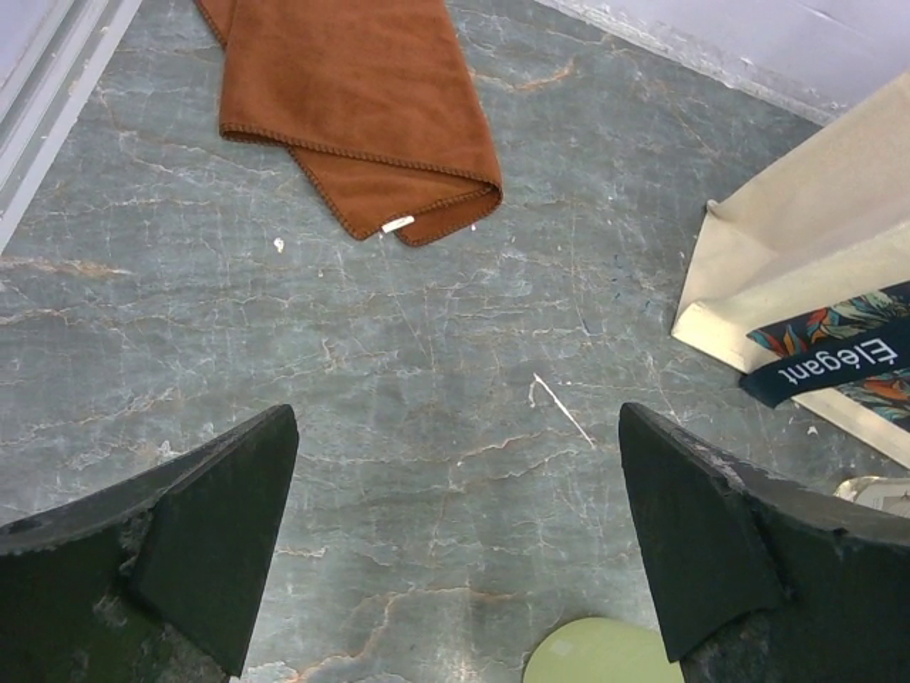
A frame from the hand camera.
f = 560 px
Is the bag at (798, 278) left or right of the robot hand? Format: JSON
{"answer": "right"}
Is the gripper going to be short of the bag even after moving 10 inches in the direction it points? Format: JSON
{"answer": false}
